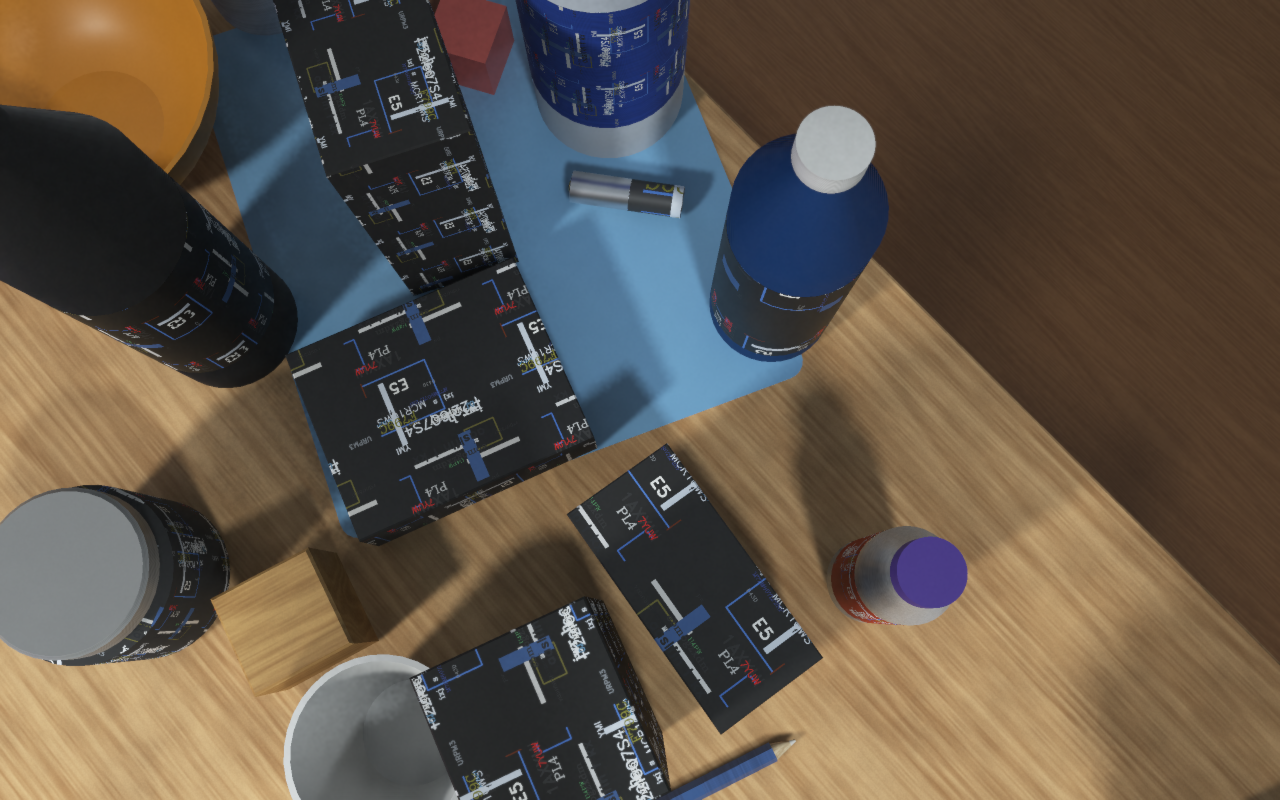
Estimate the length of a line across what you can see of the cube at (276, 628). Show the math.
Physical span ≈ 6.5 cm
Opposite edges: (234, 650), (354, 590)
Span in pixels = √((354 - 234)² + (650 - 590)²) = 134 px
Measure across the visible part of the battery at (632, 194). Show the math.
Physical span ≈ 6.5 cm
Opposite edges: (569, 186), (682, 202)
Span in pixels = √((682 - 569)² + (202 - 186)²) = 114 px
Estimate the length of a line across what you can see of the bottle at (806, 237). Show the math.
Physical span ≈ 6.6 cm
Opposite edges: (732, 190), (861, 273)
Span in pixels = √((861 - 732)² + (273 - 190)²) = 153 px
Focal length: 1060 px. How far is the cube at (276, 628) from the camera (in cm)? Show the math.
Depth = focal length × physical span / span in pixels = 1060 × 6.5 / 134 = 51.4 cm
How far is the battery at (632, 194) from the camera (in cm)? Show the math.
Depth = focal length × physical span / span in pixels = 1060 × 6.5 / 114 = 60.4 cm
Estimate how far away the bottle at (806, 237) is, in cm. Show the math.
Depth = focal length × physical span / span in pixels = 1060 × 6.6 / 153 = 45.7 cm
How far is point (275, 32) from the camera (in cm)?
63.9
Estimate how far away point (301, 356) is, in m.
0.558
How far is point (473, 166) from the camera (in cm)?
47.7
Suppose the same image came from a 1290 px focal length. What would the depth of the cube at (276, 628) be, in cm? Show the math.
Depth = focal length × physical span / span in pixels = 1290 × 6.5 / 134 = 62.6 cm
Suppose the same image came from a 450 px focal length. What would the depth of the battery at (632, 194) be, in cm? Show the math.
Depth = focal length × physical span / span in pixels = 450 × 6.5 / 114 = 25.7 cm
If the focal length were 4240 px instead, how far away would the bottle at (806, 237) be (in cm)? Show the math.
Depth = focal length × physical span / span in pixels = 4240 × 6.6 / 153 = 182.9 cm
